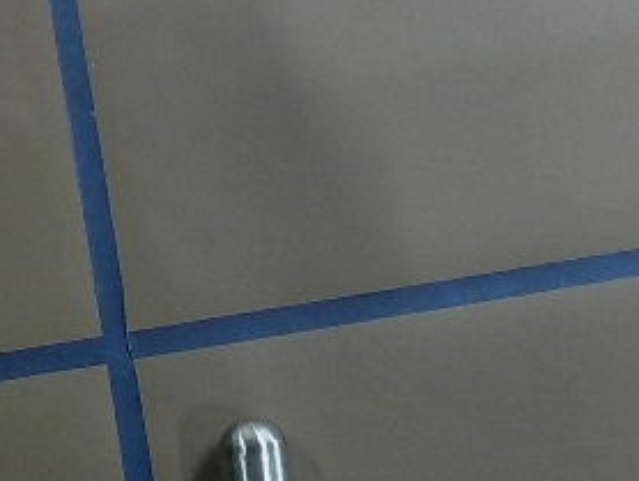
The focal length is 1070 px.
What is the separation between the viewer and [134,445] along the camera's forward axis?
1.199 ft

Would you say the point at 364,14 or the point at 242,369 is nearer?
the point at 242,369

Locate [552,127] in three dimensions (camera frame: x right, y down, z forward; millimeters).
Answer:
(83, -40, 396)

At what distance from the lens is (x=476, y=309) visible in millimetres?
383

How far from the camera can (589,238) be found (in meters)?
0.391

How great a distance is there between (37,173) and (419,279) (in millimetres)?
141

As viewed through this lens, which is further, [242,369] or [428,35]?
[428,35]

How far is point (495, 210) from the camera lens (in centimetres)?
39.0

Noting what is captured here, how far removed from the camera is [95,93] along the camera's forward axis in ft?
1.263

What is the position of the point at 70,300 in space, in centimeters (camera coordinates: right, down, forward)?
(-8.8, 2.1, 37.2)

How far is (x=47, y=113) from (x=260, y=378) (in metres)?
0.121

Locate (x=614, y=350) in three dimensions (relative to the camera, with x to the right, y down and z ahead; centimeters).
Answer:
(10.4, 3.9, 38.5)

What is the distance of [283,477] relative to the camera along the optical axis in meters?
0.355

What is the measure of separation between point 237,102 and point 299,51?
29mm

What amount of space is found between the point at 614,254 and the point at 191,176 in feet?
0.503

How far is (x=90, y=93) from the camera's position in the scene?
385mm

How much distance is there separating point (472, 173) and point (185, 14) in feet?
0.386

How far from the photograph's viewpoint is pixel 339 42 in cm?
39.5

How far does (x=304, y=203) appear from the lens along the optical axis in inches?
15.14

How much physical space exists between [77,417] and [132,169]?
90 mm
